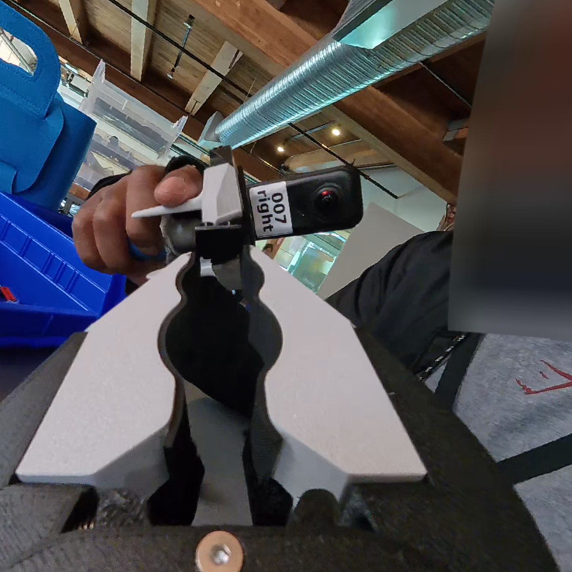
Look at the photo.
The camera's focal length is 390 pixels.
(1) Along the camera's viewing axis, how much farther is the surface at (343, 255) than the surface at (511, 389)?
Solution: 467.1 cm.
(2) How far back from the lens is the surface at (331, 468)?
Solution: I'd say 6.6 cm.
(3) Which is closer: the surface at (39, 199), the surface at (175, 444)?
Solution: Pretty sure it's the surface at (175, 444).
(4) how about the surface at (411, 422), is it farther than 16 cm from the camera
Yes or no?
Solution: No
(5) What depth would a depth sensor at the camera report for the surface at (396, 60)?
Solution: Approximately 251.4 cm.
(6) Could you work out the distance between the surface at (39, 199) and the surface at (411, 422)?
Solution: roughly 64.8 cm
